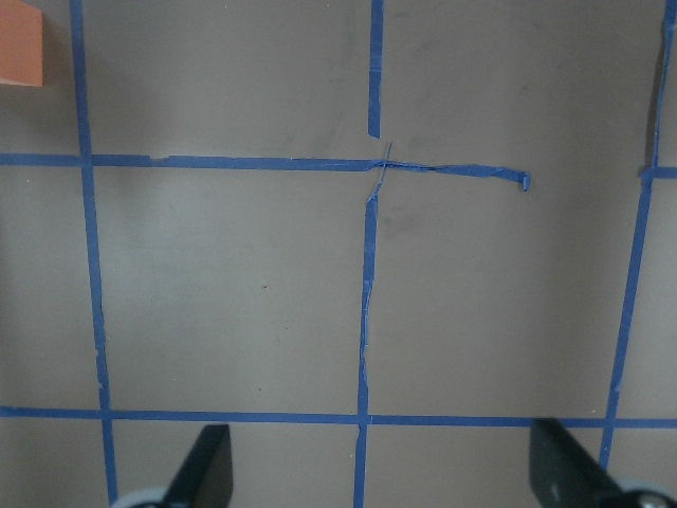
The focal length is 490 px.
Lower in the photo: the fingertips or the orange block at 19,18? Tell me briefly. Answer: The fingertips are lower in the photo.
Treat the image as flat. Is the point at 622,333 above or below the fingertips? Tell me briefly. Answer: The point at 622,333 appears above the fingertips in the image.
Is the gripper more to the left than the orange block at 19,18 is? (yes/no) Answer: no
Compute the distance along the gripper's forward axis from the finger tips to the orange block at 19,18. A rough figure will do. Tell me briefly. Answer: Around 23 centimeters forward.
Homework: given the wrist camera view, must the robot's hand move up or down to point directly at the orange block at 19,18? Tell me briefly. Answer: Up, toward the orange block at 19,18.
